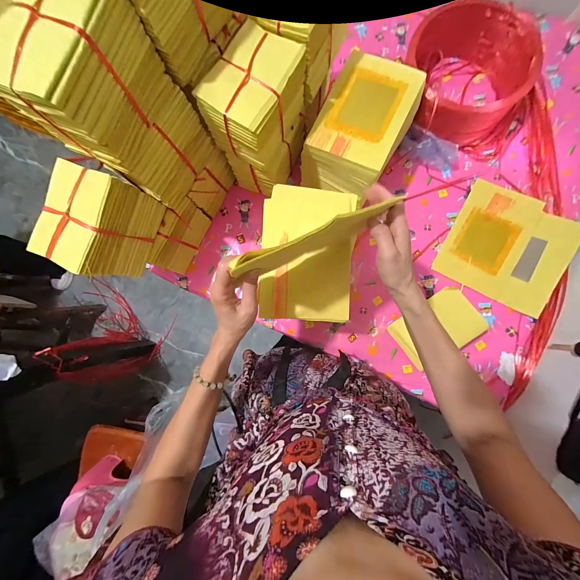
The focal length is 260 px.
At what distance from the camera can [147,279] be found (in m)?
1.446

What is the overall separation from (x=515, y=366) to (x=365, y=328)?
0.327m

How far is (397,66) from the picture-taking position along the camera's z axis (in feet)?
1.733

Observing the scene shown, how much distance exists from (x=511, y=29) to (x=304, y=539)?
95.9cm

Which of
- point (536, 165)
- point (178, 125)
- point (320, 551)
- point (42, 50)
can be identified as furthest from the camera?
point (536, 165)

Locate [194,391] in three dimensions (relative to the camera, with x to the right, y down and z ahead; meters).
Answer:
(-0.133, 0.141, 0.365)

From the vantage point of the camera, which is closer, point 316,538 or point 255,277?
point 316,538

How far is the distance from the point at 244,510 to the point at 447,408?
0.956 ft

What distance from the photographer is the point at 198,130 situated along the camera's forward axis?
0.492 meters

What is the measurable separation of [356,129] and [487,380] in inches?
24.16

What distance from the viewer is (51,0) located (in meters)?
0.291

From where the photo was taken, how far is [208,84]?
1.355 feet

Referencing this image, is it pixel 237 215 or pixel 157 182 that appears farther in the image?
pixel 237 215

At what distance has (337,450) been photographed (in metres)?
0.249

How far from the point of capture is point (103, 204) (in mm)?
406

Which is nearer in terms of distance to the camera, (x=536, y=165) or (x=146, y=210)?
(x=146, y=210)

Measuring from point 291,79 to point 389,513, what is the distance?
567mm

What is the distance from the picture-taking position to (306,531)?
0.590ft

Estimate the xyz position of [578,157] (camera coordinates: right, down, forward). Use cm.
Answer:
(68.9, -31.6, 62.3)

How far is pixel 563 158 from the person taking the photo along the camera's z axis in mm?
626

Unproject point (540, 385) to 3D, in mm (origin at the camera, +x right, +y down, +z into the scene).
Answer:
(502, 191, 521)

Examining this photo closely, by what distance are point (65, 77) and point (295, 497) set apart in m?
0.469

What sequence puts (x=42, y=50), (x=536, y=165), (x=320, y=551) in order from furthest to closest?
(x=536, y=165)
(x=42, y=50)
(x=320, y=551)
